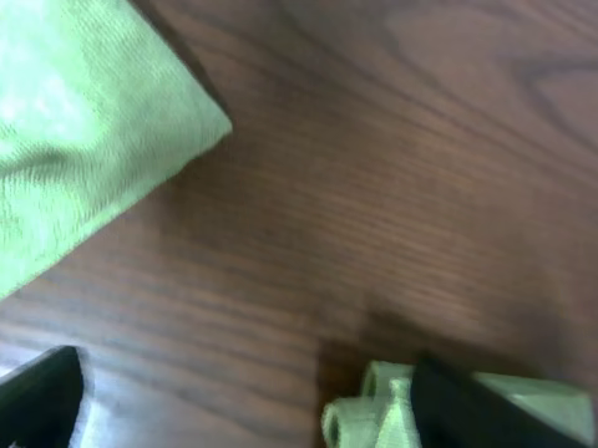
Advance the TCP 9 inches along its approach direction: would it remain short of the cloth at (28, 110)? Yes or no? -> no
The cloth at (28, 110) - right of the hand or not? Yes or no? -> no
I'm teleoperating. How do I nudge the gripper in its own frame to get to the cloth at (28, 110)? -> 3.4 inches left, 1.7 inches up, 3.8 inches forward
